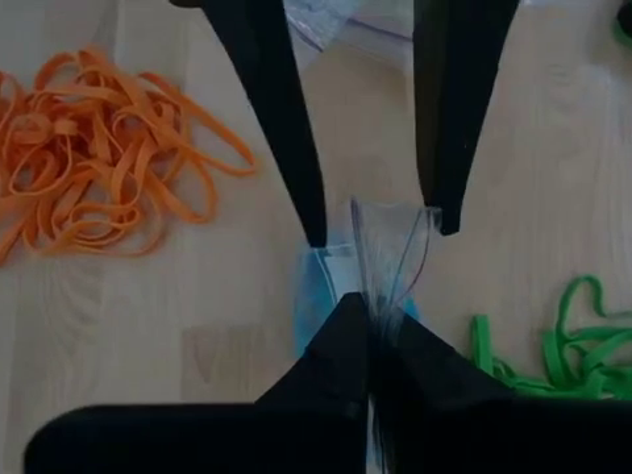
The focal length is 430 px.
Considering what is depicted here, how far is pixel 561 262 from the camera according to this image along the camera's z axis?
0.24m

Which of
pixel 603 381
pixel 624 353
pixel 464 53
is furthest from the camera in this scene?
pixel 624 353

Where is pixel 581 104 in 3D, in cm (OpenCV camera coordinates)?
(16.1, -8.0, 25.6)

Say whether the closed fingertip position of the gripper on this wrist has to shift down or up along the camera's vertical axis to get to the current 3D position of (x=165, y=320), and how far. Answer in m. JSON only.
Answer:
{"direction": "down", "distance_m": 0.025}

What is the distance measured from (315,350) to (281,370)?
0.16m

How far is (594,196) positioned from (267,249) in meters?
0.19

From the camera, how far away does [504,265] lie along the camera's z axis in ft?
0.78

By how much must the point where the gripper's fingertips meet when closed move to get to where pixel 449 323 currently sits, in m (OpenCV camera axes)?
(0.061, 0.028, 0.122)

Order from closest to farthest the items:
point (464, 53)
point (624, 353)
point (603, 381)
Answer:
1. point (464, 53)
2. point (603, 381)
3. point (624, 353)

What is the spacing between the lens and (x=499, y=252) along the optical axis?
239 mm

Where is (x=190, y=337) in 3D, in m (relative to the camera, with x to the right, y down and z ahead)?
(-0.066, 0.053, 0.225)

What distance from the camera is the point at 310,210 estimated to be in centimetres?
9.7

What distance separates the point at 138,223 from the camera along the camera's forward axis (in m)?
0.23

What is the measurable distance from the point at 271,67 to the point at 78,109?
0.18 meters

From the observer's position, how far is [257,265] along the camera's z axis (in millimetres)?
233

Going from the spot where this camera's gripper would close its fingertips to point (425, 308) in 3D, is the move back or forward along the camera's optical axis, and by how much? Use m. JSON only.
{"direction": "forward", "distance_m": 0.123}

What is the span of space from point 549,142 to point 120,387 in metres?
0.28

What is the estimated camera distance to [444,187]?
95mm

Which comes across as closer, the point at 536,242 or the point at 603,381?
the point at 603,381

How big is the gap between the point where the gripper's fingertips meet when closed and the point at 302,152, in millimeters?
43

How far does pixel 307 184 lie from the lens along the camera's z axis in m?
0.09

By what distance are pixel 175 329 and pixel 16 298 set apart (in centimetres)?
8.6

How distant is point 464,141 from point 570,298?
188 mm

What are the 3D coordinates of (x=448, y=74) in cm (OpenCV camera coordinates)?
(2.7, -3.3, 8.6)

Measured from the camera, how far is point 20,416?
215mm

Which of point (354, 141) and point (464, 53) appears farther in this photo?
point (354, 141)

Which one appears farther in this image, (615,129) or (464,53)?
(615,129)
